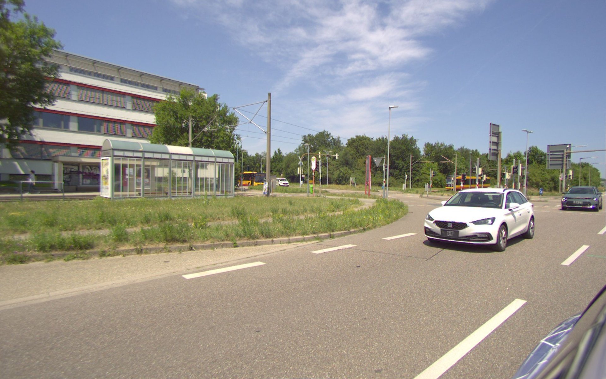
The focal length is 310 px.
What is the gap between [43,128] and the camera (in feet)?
104

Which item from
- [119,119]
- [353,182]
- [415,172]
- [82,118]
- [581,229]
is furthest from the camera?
[353,182]

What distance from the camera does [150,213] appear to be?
10.2 meters

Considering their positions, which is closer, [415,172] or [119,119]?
[119,119]

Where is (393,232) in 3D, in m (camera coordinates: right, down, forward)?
(3.07, 1.46, 10.23)

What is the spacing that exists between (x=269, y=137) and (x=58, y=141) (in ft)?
81.7

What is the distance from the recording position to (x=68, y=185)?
82.5 feet

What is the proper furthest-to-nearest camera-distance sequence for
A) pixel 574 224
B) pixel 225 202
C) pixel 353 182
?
pixel 353 182
pixel 225 202
pixel 574 224

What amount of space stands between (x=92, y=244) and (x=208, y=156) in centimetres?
1243

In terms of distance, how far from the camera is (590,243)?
819 cm

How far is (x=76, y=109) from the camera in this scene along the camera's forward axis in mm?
33662

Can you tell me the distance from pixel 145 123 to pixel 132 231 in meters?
35.7

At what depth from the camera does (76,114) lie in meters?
33.7

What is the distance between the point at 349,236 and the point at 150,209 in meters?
7.32

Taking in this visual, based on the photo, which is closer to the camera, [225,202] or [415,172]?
[225,202]

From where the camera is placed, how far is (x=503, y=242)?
7236 mm

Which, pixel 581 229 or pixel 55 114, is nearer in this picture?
pixel 581 229

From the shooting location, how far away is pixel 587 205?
63.7ft

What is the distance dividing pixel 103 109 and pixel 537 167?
79.7m

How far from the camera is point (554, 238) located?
8.92 m

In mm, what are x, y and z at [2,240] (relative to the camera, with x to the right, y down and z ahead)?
(-5514, 977, 5816)

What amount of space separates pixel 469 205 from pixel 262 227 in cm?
536

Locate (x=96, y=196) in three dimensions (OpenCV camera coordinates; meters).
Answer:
(-9.09, 0.47, 14.03)
